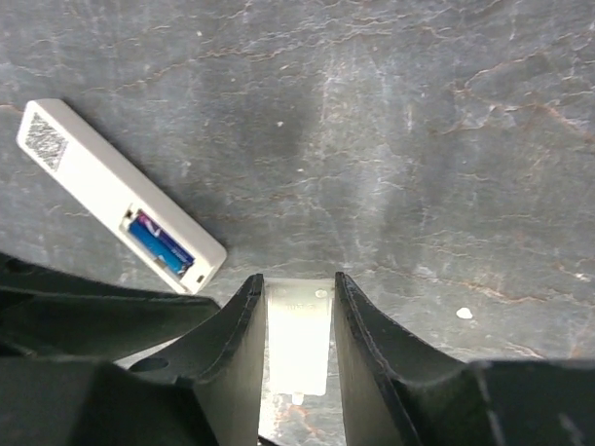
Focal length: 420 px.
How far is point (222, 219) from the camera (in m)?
0.251
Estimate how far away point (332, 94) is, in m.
0.204
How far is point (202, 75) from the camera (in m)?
0.225
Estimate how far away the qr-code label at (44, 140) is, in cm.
26.1
